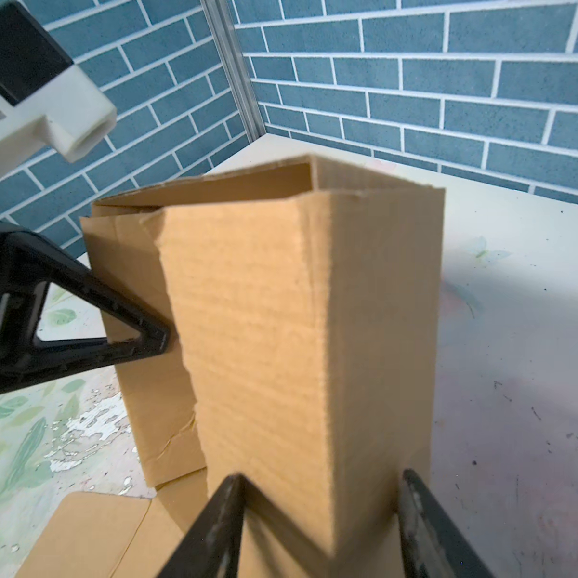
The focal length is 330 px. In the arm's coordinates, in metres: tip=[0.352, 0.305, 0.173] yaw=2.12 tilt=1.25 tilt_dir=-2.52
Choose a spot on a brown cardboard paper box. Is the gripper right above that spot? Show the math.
Brown cardboard paper box: at (286, 257)
Spot straight below the gripper: (311, 489)
Gap right in the picture ~ 0.010 m, after correcting for the viewing angle (in raw pixels, the point is left of the landing spot)
Gap up in the picture ~ 0.016 m
Picture right, in the arm's axes = (cos(yaw), sin(yaw)) = (cos(2.12), sin(2.12)) = (-0.522, 0.853)
Picture up, in the arm's axes = (-sin(yaw), cos(yaw)) = (-0.853, -0.522)
Move = gap right * picture right + gap up * picture up = 0.010 * (-0.522, 0.853) + 0.016 * (-0.853, -0.522) = (-0.019, 0.000) m
Target = tip + move = (0.352, 0.305) + (-0.019, 0.000) = (0.333, 0.305) m
Distance to move = sqrt((-0.019)**2 + 0.000**2) = 0.019 m
Lined up (within 0.02 m)? 0.019 < 0.02, so yes
